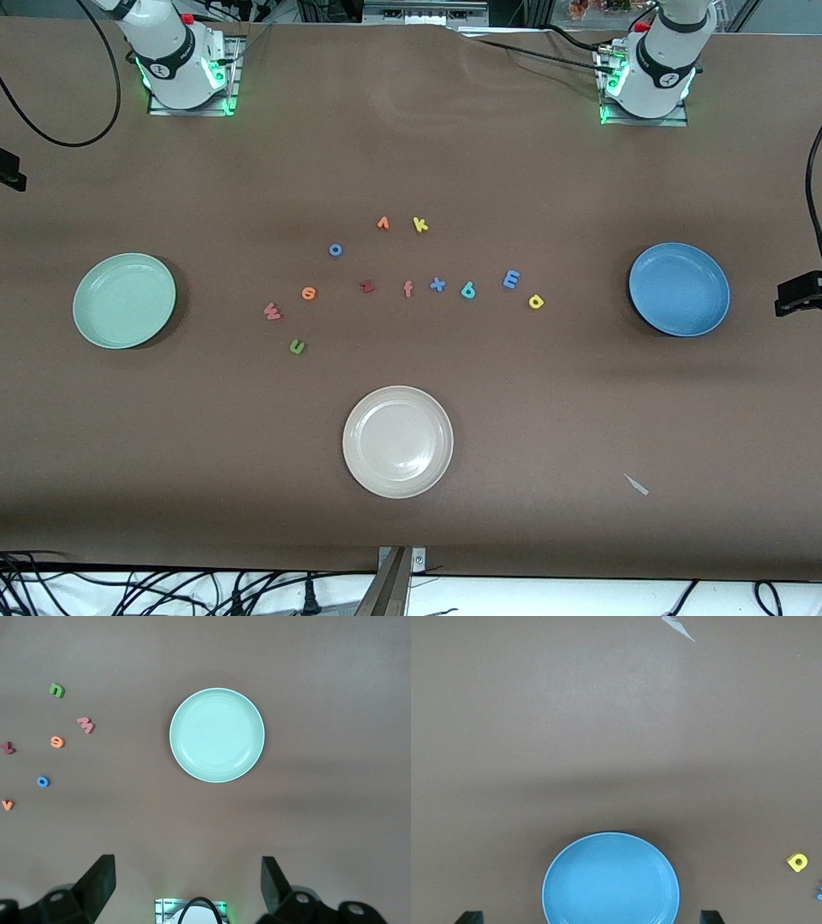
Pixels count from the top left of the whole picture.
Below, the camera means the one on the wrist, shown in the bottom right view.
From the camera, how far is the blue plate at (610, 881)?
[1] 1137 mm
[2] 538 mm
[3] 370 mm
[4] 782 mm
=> [2] 538 mm
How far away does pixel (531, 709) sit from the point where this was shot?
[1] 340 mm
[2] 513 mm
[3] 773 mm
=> [2] 513 mm
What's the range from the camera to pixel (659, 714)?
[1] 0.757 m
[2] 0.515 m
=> [2] 0.515 m
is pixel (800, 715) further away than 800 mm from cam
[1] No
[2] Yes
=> [1] No
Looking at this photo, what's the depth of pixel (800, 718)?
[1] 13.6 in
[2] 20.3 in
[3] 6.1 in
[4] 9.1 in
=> [2] 20.3 in
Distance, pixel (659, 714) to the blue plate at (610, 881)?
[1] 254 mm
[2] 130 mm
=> [1] 254 mm
